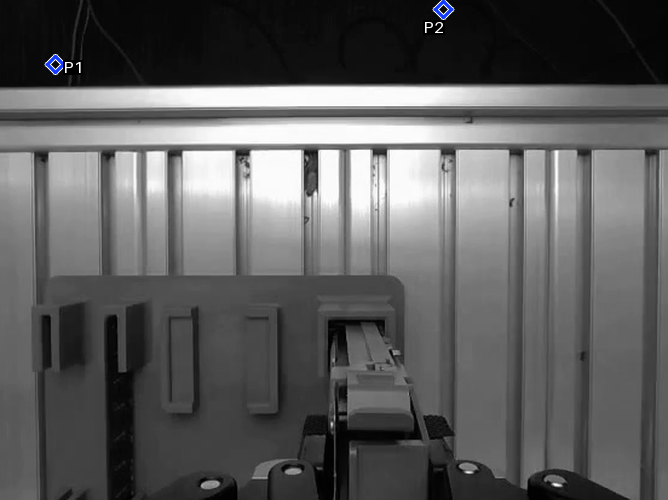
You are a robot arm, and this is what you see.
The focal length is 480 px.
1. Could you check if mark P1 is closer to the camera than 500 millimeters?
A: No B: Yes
A
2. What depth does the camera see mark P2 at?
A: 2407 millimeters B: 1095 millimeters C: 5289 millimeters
B
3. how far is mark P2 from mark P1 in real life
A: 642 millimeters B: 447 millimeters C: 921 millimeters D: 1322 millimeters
C
